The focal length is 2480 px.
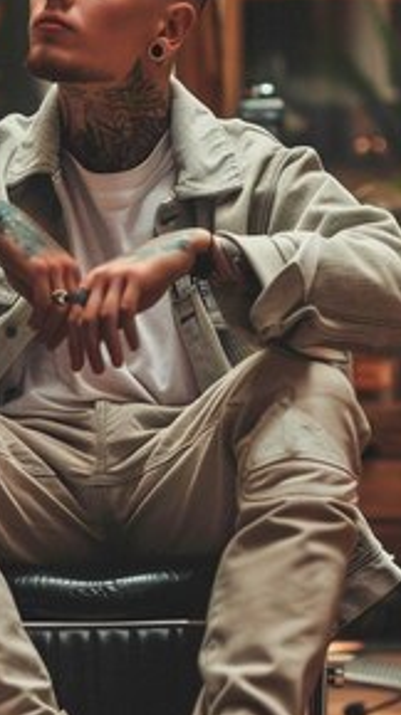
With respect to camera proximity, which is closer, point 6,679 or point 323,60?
point 6,679

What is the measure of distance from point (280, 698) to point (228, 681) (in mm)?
50

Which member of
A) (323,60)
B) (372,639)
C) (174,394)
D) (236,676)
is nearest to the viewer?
(236,676)

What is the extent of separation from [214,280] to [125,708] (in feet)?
1.45

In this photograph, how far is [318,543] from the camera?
238 centimetres

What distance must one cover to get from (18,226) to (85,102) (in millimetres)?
284

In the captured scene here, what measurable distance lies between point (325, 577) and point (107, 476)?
1.09 ft

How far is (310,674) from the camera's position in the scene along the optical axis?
2347 millimetres

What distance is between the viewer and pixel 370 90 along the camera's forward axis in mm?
7062

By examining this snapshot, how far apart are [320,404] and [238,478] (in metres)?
0.11

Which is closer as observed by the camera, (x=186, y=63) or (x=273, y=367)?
(x=273, y=367)

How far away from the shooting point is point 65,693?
2.51 metres

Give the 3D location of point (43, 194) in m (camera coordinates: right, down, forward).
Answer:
(-0.17, -0.18, 2.73)

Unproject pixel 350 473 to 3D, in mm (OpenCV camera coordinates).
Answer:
(147, 114, 2450)

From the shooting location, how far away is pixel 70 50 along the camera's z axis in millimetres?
2638

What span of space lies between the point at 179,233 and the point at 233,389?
0.55 feet

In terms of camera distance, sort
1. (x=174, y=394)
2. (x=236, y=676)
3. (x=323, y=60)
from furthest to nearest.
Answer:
(x=323, y=60) > (x=174, y=394) > (x=236, y=676)

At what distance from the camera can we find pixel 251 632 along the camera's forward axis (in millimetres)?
2304

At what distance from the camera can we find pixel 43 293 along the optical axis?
2442mm

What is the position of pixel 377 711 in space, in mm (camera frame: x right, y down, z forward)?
(330, 659, 4681)

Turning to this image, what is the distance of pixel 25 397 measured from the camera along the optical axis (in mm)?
2685

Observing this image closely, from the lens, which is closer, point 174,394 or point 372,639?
point 174,394

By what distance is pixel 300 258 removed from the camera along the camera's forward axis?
8.07 feet
